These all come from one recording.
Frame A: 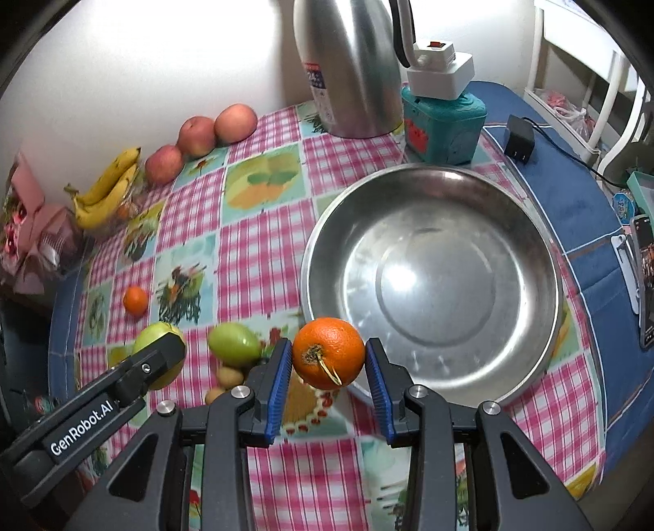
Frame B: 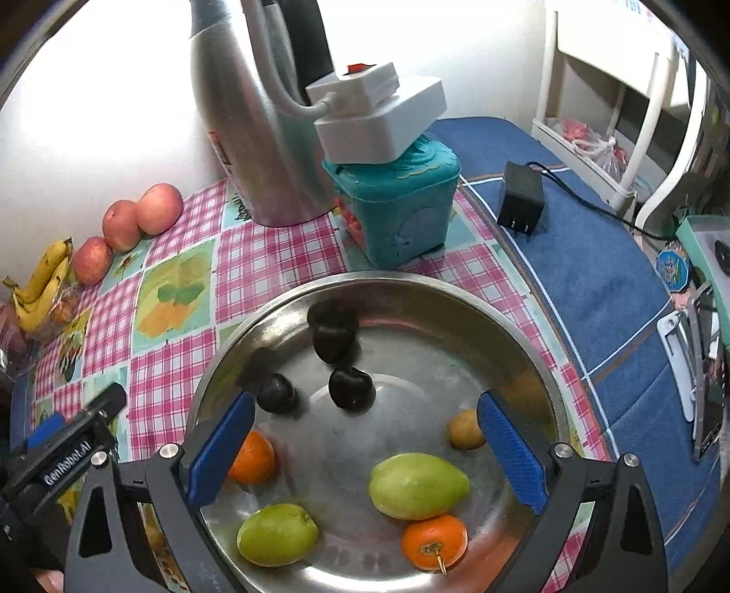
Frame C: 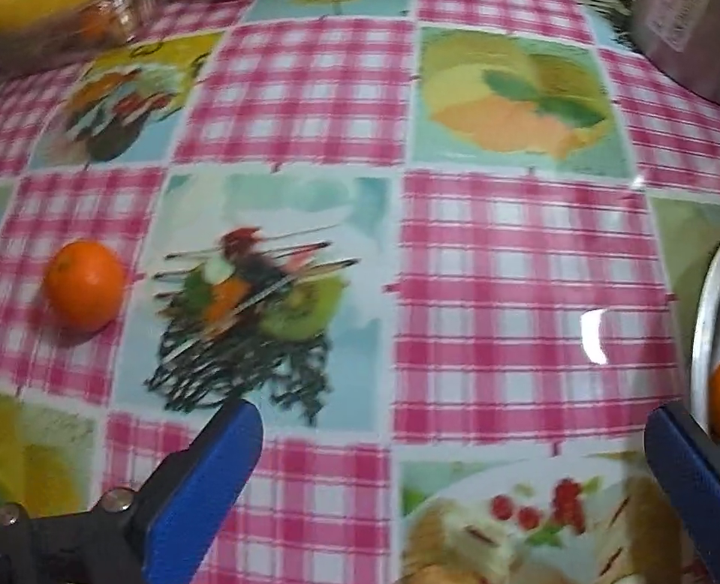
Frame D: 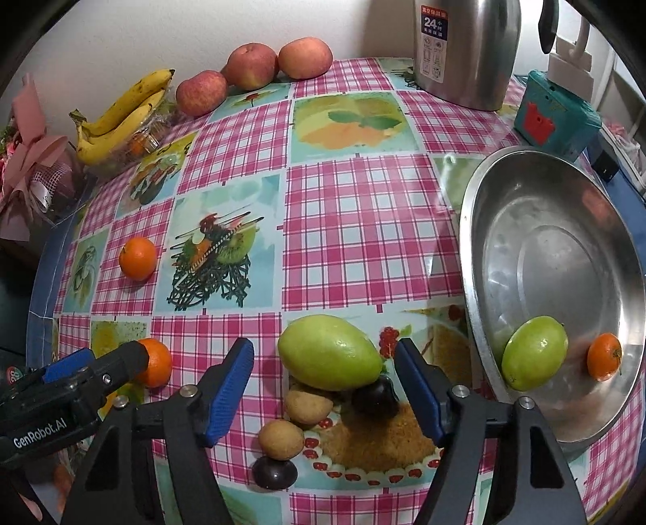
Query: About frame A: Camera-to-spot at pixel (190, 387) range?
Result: about 22.6 cm
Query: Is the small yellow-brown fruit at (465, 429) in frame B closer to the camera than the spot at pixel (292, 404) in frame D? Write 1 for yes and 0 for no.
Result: 0
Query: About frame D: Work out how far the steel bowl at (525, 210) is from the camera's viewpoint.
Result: about 14.8 cm
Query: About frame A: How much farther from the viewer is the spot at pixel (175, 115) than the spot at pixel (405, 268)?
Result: about 11.2 cm
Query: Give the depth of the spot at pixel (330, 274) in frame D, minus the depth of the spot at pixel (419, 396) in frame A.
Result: 8.9 cm
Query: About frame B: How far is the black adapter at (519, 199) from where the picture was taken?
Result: about 19.9 cm
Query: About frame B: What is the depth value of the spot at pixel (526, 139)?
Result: about 31.4 cm
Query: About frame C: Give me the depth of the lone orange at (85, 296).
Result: about 17.0 cm
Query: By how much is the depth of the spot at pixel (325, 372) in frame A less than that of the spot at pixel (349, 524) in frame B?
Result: 3.5 cm
